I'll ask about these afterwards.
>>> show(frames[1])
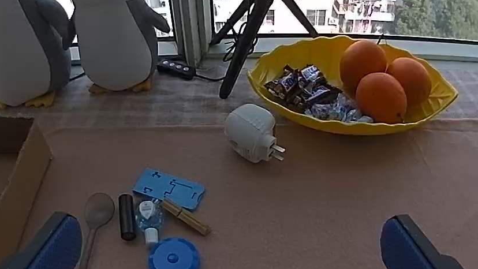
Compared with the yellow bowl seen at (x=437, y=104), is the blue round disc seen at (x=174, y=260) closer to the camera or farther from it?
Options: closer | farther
closer
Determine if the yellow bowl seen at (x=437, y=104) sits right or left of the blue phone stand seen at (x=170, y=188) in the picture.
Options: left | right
right
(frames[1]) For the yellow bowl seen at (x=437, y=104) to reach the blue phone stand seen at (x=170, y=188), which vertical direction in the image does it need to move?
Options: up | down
down
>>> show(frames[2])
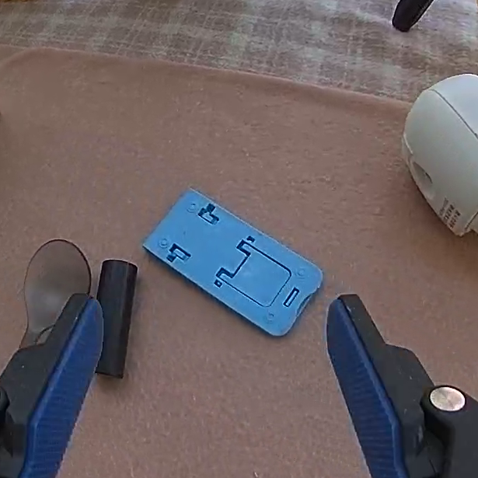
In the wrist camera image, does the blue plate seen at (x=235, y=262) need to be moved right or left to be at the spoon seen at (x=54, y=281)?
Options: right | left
left
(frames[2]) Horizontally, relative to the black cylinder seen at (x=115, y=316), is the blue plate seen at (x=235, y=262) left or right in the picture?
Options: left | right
right
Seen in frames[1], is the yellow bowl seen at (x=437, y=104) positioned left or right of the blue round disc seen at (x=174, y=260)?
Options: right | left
right
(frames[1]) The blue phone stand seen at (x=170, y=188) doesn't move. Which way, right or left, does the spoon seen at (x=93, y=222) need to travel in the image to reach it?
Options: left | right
right
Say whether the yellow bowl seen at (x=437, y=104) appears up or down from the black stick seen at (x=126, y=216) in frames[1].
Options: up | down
up
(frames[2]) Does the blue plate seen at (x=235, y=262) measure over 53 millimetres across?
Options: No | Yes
No
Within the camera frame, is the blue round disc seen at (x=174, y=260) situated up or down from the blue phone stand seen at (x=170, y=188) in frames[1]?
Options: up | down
down
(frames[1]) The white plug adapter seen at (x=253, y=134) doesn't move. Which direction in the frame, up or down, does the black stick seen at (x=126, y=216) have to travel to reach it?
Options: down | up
up
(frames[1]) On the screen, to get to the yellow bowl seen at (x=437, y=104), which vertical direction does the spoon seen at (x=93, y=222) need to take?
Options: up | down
up
